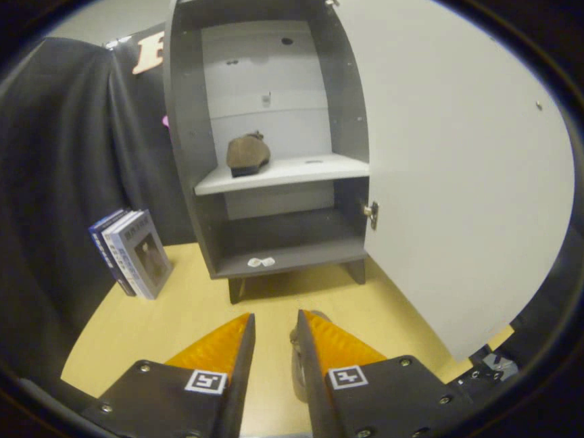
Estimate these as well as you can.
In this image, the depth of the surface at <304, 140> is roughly 0.601 metres.
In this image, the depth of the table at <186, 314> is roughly 0.448 metres.
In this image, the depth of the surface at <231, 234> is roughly 0.594 metres.
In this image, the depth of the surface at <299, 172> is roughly 0.390 metres.
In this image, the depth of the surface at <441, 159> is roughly 0.221 metres.
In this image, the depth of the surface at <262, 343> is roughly 0.371 metres.
